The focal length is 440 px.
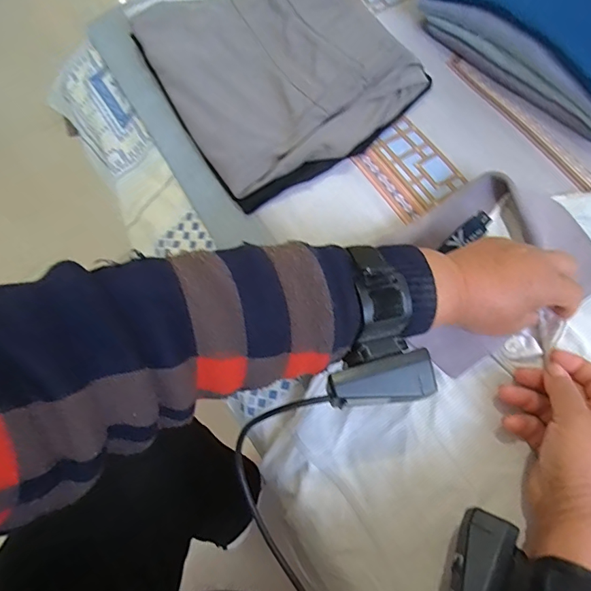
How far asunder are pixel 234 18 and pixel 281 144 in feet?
0.582

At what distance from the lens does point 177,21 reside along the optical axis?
51.4 centimetres

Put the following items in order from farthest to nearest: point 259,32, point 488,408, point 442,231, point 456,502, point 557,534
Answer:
point 259,32 → point 442,231 → point 488,408 → point 456,502 → point 557,534

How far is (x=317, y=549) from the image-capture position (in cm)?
35.2

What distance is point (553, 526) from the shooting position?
0.843ft

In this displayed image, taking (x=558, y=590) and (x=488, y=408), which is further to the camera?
(x=488, y=408)

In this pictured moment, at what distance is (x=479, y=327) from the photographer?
0.310m

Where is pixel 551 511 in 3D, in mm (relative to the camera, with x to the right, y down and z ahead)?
(168, 142, 266)

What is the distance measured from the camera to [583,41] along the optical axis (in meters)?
0.430

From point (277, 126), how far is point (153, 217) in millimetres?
163

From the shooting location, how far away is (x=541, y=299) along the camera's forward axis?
0.301 m

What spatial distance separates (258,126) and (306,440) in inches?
11.95

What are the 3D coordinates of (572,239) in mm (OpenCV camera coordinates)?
(254, -51, 381)

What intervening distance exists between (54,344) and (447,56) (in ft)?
1.663

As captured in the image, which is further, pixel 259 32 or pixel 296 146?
pixel 259 32

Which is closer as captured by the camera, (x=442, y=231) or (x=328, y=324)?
(x=328, y=324)

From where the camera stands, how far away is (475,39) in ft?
1.558

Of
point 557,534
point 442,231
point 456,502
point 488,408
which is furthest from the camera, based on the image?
point 442,231

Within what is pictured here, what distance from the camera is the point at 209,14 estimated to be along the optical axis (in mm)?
513

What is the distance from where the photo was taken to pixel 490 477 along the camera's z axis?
1.053 feet

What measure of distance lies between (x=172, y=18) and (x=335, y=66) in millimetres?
199

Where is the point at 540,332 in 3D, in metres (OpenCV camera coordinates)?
(0.210, 0.032, 0.356)

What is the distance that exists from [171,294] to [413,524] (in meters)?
0.245
